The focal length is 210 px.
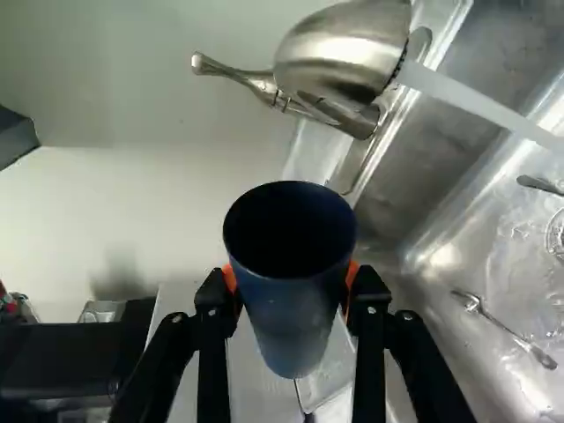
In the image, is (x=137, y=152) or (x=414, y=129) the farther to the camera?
(x=137, y=152)

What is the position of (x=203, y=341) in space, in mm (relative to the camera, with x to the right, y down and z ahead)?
(-44, 61, 107)

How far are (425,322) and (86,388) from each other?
63.7 cm

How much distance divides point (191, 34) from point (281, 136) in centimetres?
20.8

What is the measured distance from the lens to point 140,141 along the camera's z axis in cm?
38.0

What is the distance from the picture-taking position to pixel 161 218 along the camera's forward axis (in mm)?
488

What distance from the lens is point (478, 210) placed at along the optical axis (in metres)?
0.372

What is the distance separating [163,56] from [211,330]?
15.71 inches

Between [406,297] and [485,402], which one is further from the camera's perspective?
[406,297]

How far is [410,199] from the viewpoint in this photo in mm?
388

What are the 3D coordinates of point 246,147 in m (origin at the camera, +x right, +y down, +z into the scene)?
(-0.089, -0.150, 0.432)

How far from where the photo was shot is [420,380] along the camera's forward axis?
93 millimetres

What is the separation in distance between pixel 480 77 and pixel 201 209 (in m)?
0.541

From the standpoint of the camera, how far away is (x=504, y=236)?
341 millimetres

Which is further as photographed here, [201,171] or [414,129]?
[201,171]

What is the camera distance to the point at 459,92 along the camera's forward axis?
0.396 feet

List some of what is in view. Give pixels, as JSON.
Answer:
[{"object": "dark blue cup", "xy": [294, 326]}]

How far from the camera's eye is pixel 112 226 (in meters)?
0.471
